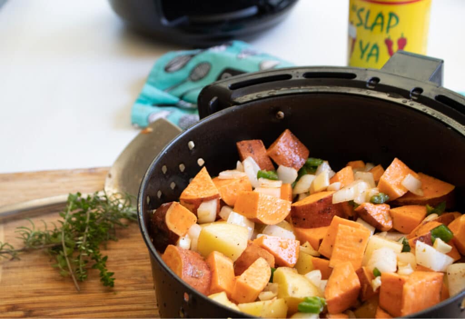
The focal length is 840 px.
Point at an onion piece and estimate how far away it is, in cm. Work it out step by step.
Pixel: (251, 171)
Edges: (248, 157), (255, 187)
Size in the image = sqrt((255 - 248)^2 + (187 - 157)^2) = 31 px
True size: about 2.4 cm
Depth = focal length * true size / size in the image = 840 * 2.4 / 31 = 65.0 cm
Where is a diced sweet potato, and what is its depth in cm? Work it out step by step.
Pixel: (430, 193)
Edges: (395, 199), (453, 190)
Size in the image = sqrt((453 - 395)^2 + (199 - 190)^2) = 59 px
True size: about 4.3 cm
Depth = focal length * true size / size in the image = 840 * 4.3 / 59 = 61.2 cm
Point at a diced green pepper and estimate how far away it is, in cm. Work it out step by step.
Pixel: (312, 305)
Edges: (297, 307), (325, 302)
Size in the image = sqrt((325 - 297)^2 + (307 - 302)^2) = 28 px
True size: about 1.8 cm
Depth = focal length * true size / size in the image = 840 * 1.8 / 28 = 54.0 cm
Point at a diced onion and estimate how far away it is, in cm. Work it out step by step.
Pixel: (431, 257)
Edges: (414, 248), (447, 266)
Size in the image = sqrt((447 - 414)^2 + (266 - 248)^2) = 38 px
True size: about 2.5 cm
Depth = focal length * true size / size in the image = 840 * 2.5 / 38 = 55.3 cm
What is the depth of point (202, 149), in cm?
63.2
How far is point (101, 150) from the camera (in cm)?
83.6
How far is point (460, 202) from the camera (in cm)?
61.3
